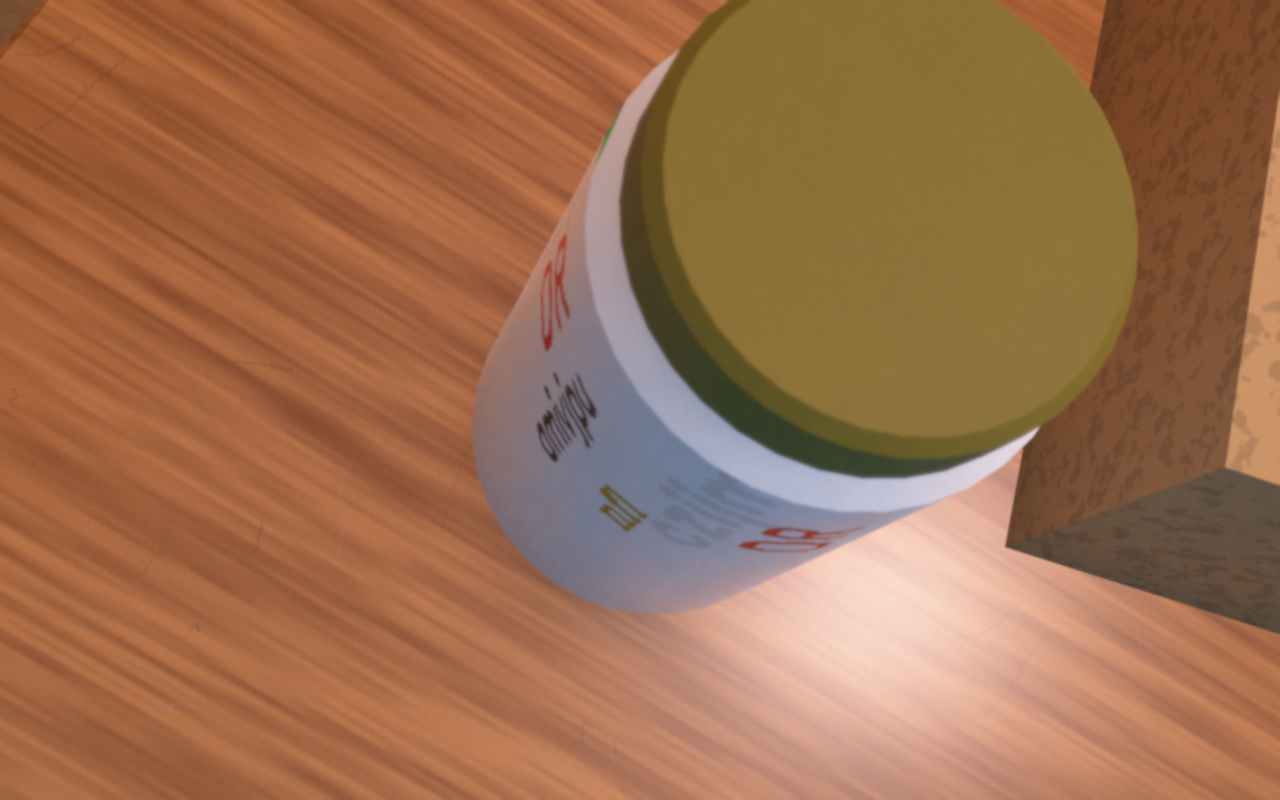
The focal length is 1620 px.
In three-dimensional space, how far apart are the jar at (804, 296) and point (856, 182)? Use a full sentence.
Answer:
Going straight from the jar at (804, 296) to point (856, 182) covers 1.6cm.
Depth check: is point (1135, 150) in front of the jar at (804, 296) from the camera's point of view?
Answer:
No.
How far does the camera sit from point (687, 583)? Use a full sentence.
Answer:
In this image, the depth of point (687, 583) is roughly 25.4cm.
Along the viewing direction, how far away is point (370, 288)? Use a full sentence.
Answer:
The range from the camera to point (370, 288) is 29.9cm.
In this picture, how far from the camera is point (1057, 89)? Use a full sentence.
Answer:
In this image, the depth of point (1057, 89) is roughly 19.3cm.
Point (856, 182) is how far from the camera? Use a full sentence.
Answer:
The estimated depth of point (856, 182) from the camera is 18.4cm.
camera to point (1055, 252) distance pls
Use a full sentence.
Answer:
Measured from the camera, point (1055, 252) is 18.8cm away.
